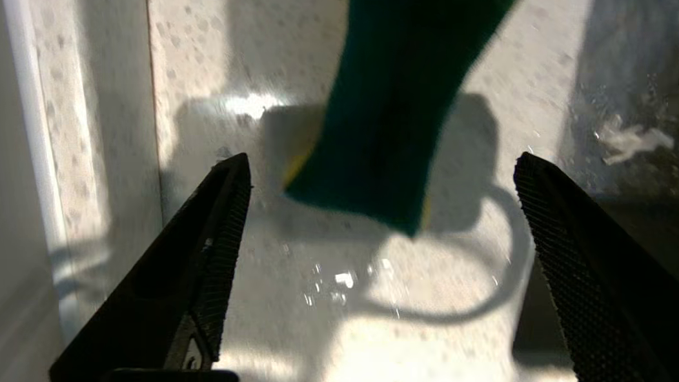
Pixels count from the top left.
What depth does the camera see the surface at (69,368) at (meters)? About 0.065 m.
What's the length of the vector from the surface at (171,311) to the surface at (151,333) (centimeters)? About 0.5 cm.
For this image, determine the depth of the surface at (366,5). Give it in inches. About 6.1 in.
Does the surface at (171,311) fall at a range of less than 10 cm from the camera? Yes.
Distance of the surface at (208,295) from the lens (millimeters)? About 84 mm.
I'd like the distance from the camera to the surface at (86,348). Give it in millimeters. About 68 mm.
